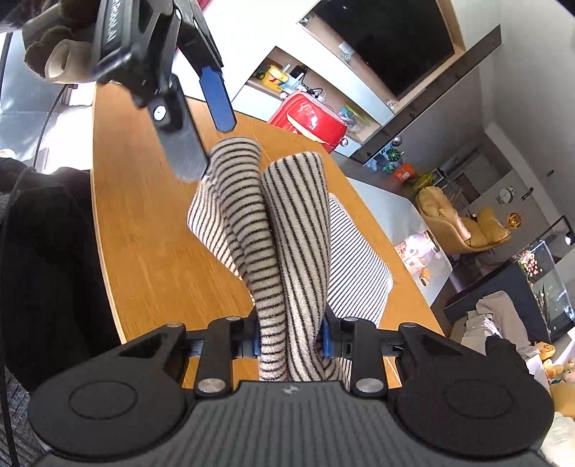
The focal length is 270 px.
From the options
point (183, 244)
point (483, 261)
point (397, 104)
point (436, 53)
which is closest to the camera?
point (183, 244)

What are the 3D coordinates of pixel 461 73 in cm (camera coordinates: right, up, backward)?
(201.7, 200.7, -222.0)

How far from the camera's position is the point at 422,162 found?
15.217 feet

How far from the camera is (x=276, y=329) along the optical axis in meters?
0.100

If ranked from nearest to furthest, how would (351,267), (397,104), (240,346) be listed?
(240,346) < (351,267) < (397,104)

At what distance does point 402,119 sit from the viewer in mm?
2714

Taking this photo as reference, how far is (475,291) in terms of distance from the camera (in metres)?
2.045

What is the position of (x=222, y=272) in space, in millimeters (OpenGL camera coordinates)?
(-59, -25, -227)

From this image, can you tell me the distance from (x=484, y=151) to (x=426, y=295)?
6.113 meters

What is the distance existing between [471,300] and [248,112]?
8.197 ft

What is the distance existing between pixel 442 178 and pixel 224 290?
6.675 metres

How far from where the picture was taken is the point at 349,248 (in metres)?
0.318

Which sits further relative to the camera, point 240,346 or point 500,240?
point 500,240

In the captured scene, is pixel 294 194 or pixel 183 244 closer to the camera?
pixel 294 194

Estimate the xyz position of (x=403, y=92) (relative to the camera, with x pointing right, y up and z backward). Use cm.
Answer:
(121.4, 162.2, -237.5)

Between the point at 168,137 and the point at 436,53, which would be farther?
the point at 436,53

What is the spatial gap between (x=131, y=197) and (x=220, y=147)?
0.131m

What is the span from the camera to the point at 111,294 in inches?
5.88

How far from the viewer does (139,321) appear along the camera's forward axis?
0.154 meters

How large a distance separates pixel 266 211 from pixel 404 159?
4.838 m

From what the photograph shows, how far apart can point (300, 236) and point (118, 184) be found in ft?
0.622

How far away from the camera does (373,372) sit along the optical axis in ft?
0.202

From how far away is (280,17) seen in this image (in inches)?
46.50
